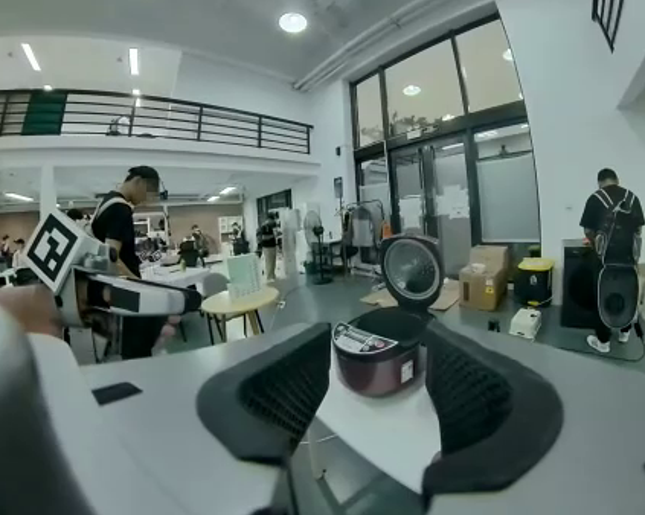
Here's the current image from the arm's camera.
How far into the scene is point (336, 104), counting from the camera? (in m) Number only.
4.39
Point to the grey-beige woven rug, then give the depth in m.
not in this picture
